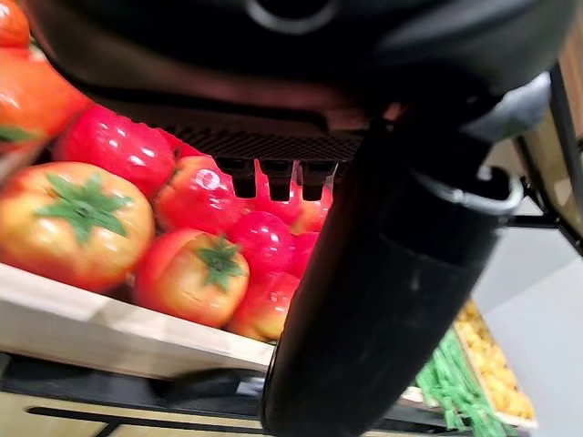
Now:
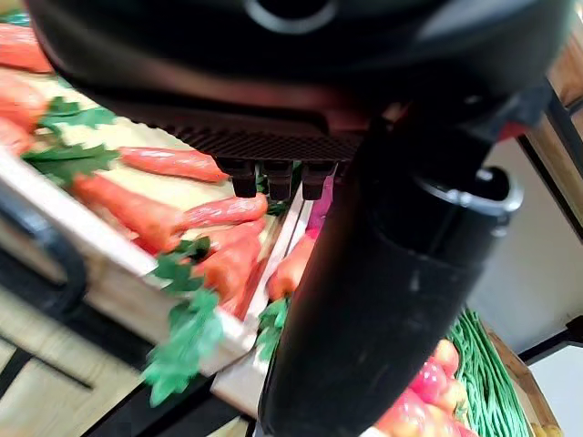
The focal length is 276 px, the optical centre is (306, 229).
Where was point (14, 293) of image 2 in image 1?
out of view
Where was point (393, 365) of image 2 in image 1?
on the gripper
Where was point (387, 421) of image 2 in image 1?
hidden
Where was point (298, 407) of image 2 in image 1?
on the gripper
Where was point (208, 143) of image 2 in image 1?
on the gripper
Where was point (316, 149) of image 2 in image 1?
on the gripper
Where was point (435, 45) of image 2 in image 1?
on the gripper
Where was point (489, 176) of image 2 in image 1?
on the gripper
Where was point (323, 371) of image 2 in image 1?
on the gripper
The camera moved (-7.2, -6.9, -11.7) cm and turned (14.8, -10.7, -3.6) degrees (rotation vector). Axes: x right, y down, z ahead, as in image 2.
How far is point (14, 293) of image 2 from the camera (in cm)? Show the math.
Same point in image 1: out of view, so can't triangulate
Depth by eye ≈ 21.3 cm
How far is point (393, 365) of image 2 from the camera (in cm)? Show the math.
Same point in image 1: it moves with the camera, so can't triangulate
Depth by eye ≈ 6.2 cm
